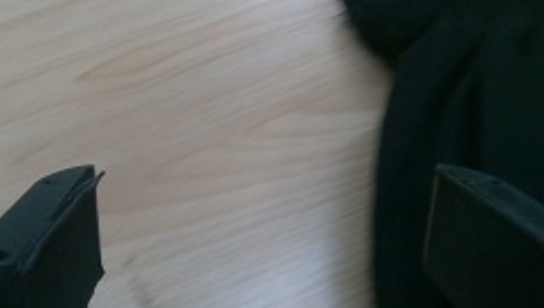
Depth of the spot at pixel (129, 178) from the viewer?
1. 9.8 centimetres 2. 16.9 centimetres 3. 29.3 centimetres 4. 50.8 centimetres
2.
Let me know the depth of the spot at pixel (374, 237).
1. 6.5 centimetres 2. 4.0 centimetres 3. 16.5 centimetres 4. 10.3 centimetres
3.
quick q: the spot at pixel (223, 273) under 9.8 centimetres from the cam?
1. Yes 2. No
2.
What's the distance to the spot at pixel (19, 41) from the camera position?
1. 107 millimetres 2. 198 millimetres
2.
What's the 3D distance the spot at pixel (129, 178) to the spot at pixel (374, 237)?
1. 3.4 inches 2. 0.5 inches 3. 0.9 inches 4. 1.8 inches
1.
